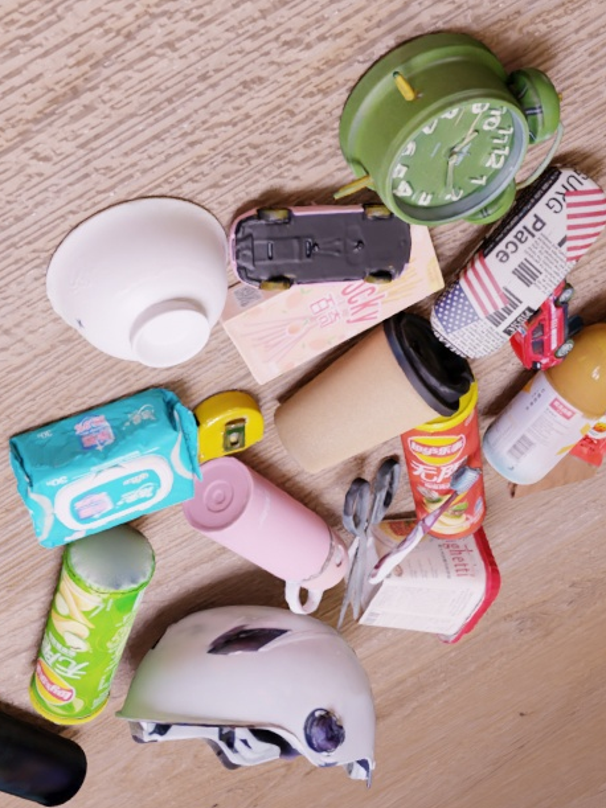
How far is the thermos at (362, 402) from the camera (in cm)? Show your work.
Opposite edges: (295, 463), (445, 344)
True size parallel to the image plane ≈ 14.7 cm
Size in the image = √((445 - 295)² + (463 - 344)²) = 191 px
Focal length ≈ 1210 px
Distance = focal length · true size / size in the image = 1210 · 14.7 / 191 = 93.1 cm
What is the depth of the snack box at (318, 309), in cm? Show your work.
Opposite edges: (232, 343), (433, 243)
True size parallel to the image plane ≈ 15.9 cm
Size in the image = √((433 - 232)² + (343 - 243)²) = 225 px
Distance = focal length · true size / size in the image = 1210 · 15.9 / 225 = 85.5 cm
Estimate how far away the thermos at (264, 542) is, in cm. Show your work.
Opposite edges: (202, 465), (341, 581)
True size parallel to the image plane ≈ 15.6 cm
Size in the image = √((341 - 202)² + (581 - 465)²) = 181 px
Distance = focal length · true size / size in the image = 1210 · 15.6 / 181 = 104.3 cm
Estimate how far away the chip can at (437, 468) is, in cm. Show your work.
Opposite edges: (460, 396), (470, 534)
True size parallel to the image plane ≈ 12.1 cm
Size in the image = √((470 - 460)² + (534 - 396)²) = 138 px
Distance = focal length · true size / size in the image = 1210 · 12.1 / 138 = 106.1 cm
